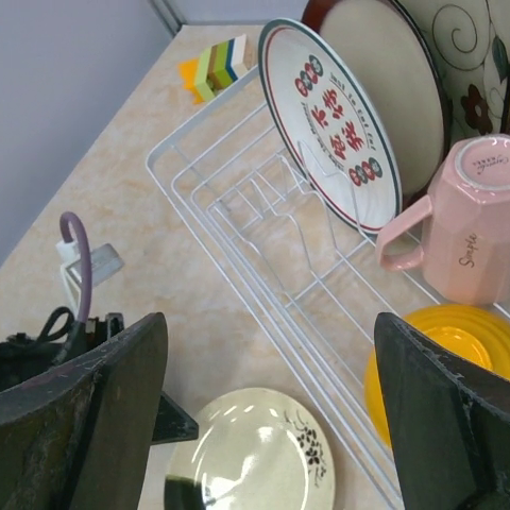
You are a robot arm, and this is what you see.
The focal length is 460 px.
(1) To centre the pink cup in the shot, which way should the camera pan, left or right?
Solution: Right.
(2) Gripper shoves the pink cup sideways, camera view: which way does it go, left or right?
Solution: Right.
